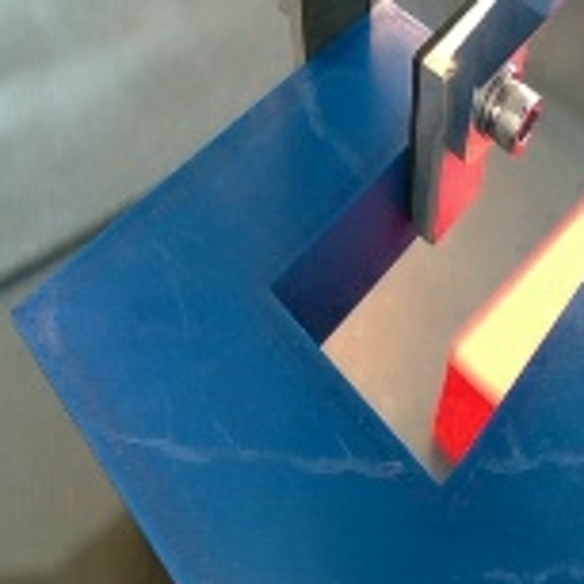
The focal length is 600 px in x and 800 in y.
Depth to the spot at (x=540, y=55), please. I need it in metres.
Answer: 0.516 m
Depth to the spot at (x=66, y=440), please. I need it in metres.
Answer: 0.314 m
Depth to the spot at (x=387, y=127), please. I need it in metres.
Answer: 0.134 m
Depth to the spot at (x=486, y=356), please. I need it in metres.
Answer: 0.281 m
Depth to the spot at (x=532, y=437), please. I need it in metres.
Answer: 0.102 m
